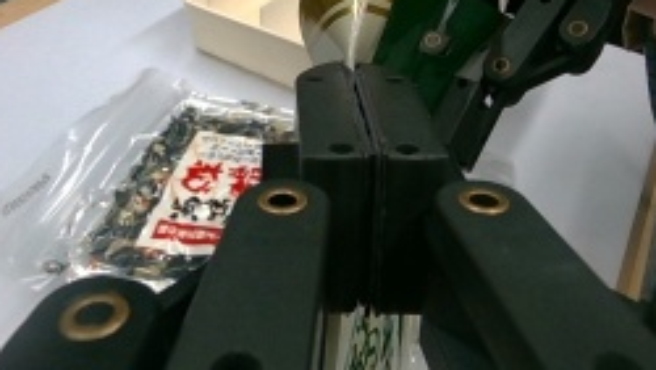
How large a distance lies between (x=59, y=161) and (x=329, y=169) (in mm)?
302

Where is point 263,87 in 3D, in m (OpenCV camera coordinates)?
(-0.049, -0.074, 0.429)

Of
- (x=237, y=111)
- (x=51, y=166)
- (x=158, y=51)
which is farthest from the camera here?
(x=158, y=51)

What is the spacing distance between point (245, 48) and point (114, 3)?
0.598 ft

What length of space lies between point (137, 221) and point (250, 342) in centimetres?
28.3

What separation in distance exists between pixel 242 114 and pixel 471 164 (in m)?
0.246

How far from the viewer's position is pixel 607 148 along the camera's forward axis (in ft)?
1.330

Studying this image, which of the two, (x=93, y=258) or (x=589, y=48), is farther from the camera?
(x=93, y=258)

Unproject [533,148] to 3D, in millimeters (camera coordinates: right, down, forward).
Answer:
(143, -26, 400)

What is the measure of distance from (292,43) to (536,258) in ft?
1.123

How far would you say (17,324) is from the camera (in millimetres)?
285

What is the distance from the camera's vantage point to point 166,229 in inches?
12.30

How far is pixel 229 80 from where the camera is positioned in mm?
437

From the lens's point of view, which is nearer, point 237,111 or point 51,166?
point 51,166

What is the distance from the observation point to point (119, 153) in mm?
356

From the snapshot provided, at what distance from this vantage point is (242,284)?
62 mm

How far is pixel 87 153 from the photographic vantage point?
13.74 inches

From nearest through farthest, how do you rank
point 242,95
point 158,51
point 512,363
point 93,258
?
point 512,363 → point 93,258 → point 242,95 → point 158,51

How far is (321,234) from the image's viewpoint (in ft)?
0.228

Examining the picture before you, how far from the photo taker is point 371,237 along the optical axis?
3.41 inches

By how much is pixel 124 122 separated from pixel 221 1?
0.129 m

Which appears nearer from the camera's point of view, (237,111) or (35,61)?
(237,111)

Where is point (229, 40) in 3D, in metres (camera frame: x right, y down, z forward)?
(-0.075, -0.110, 0.426)
